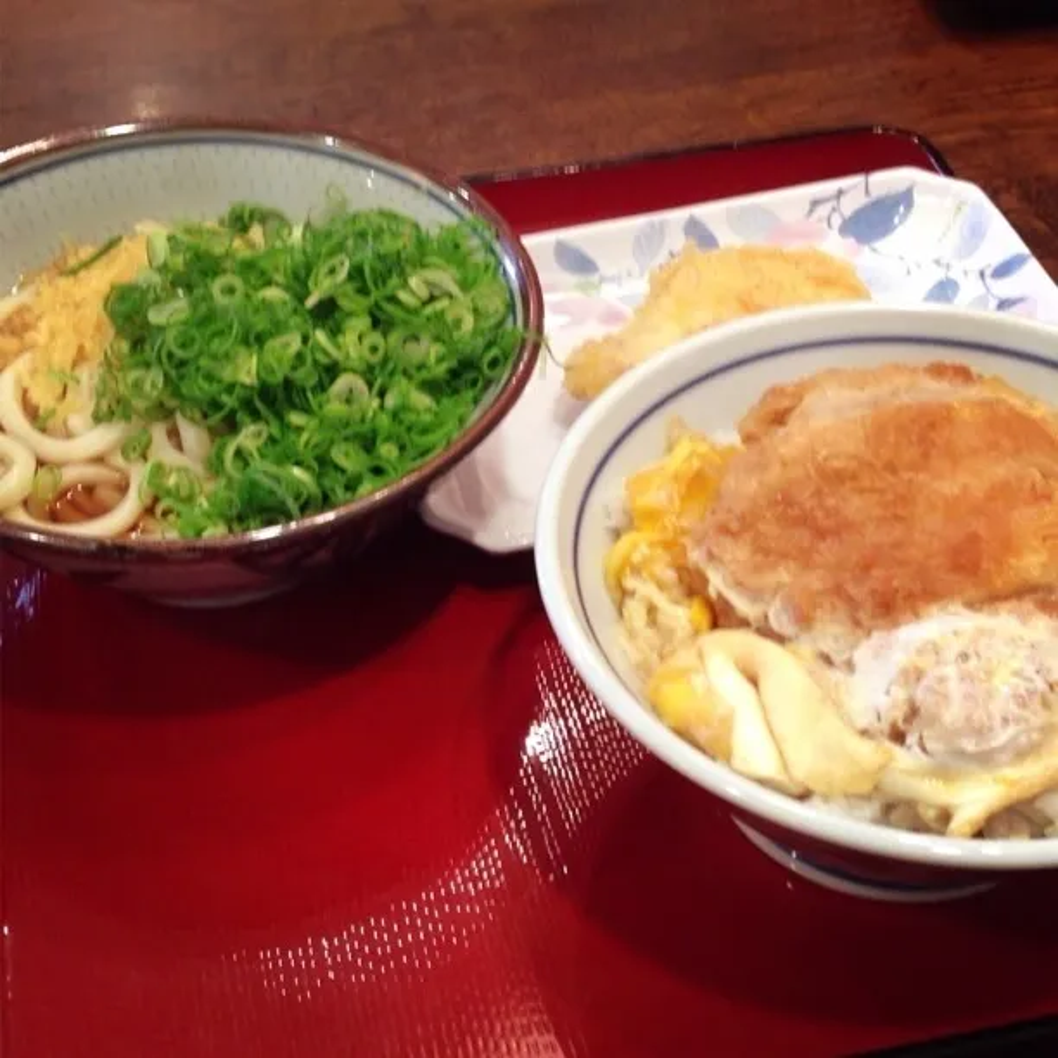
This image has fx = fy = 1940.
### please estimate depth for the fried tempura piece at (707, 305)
About 0.607 m.

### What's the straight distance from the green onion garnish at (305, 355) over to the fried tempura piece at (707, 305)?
About 0.134 m.

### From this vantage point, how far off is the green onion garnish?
About 0.552 m.

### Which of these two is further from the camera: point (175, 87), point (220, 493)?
Point (175, 87).

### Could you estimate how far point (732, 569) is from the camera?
About 0.477 m.

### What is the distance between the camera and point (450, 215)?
About 0.600 m.

